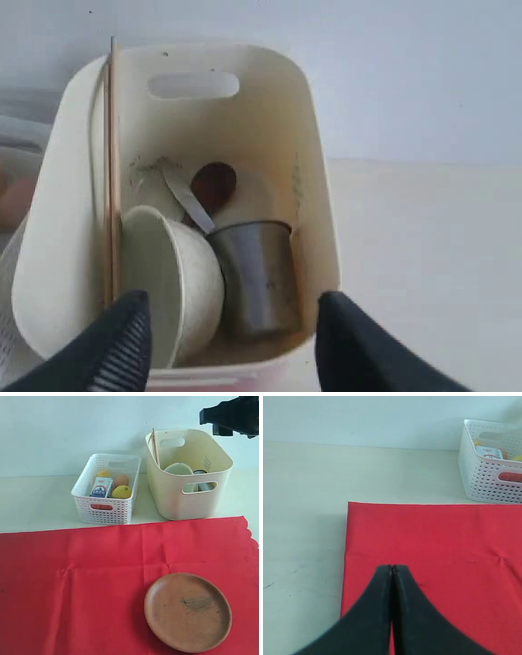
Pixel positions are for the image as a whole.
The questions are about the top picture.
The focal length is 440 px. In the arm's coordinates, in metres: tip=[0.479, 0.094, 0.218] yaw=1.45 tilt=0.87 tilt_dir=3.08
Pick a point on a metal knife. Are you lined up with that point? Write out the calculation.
Metal knife: pixel (186, 203)
Spot straight below the gripper: (244, 381)
Error right in the image ≈ -0.057 m
Error up in the image ≈ 0.174 m
Image right, in the arm's axes = (cos(yaw), sin(yaw)) = (cos(1.45), sin(1.45)) = (0.121, 0.993)
Image up, in the arm's axes = (-sin(yaw), cos(yaw)) = (-0.993, 0.121)
Move = error right × image right + error up × image up = -0.057 × (0.121, 0.993) + 0.174 × (-0.993, 0.121) = (-0.180, -0.036) m
Target = tip + move = (0.479, 0.094) + (-0.180, -0.036) = (0.299, 0.058) m
Distance to move = √((-0.180)² + (-0.036)²) = 0.184 m
Lined up (within 0.02 m)? 0.184 ≥ 0.02, so no
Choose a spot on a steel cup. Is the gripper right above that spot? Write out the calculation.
Steel cup: pixel (259, 274)
Spot straight below the gripper: (244, 381)
Error right in the image ≈ 0.009 m
Error up in the image ≈ 0.081 m
Image right, in the arm's axes = (cos(yaw), sin(yaw)) = (cos(1.45), sin(1.45)) = (0.121, 0.993)
Image up, in the arm's axes = (-sin(yaw), cos(yaw)) = (-0.993, 0.121)
Move = error right × image right + error up × image up = 0.009 × (0.121, 0.993) + 0.081 × (-0.993, 0.121) = (-0.079, 0.019) m
Target = tip + move = (0.479, 0.094) + (-0.079, 0.019) = (0.400, 0.113) m
Distance to move = √((-0.079)² + 0.019²) = 0.081 m
Lined up (within 0.02 m)? 0.081 ≥ 0.02, so no
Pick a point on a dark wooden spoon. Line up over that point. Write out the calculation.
Dark wooden spoon: pixel (214, 185)
Spot straight below the gripper: (244, 381)
Error right in the image ≈ -0.029 m
Error up in the image ≈ 0.184 m
Image right, in the arm's axes = (cos(yaw), sin(yaw)) = (cos(1.45), sin(1.45)) = (0.121, 0.993)
Image up, in the arm's axes = (-sin(yaw), cos(yaw)) = (-0.993, 0.121)
Move = error right × image right + error up × image up = -0.029 × (0.121, 0.993) + 0.184 × (-0.993, 0.121) = (-0.186, -0.007) m
Target = tip + move = (0.479, 0.094) + (-0.186, -0.007) = (0.293, 0.087) m
Distance to move = √((-0.186)² + (-0.007)²) = 0.186 m
Lined up before moving (within 0.02 m)? 0.186 ≥ 0.02, so no
